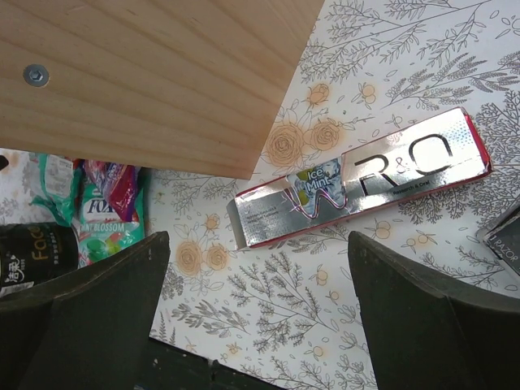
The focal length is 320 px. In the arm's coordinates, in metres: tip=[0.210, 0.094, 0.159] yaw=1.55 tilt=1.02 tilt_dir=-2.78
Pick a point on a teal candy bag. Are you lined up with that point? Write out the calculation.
Teal candy bag: pixel (106, 235)
Spot straight below the gripper: (347, 227)
Gap right in the image ≈ -0.294 m
Gap up in the image ≈ -0.017 m
Image right, in the arm's axes = (cos(yaw), sin(yaw)) = (cos(1.55), sin(1.55)) = (0.021, 1.000)
Image up, in the arm's axes = (-sin(yaw), cos(yaw)) = (-1.000, 0.021)
Move = gap right × image right + gap up × image up = -0.294 × (0.021, 1.000) + (-0.017) × (-1.000, 0.021) = (0.011, -0.294) m
Goal = tip + move = (0.210, 0.094) + (0.011, -0.294) = (0.221, -0.200) m
Length of the move = √(0.011² + (-0.294)²) = 0.294 m
Lined up (within 0.02 m)? 0.294 ≥ 0.02, so no
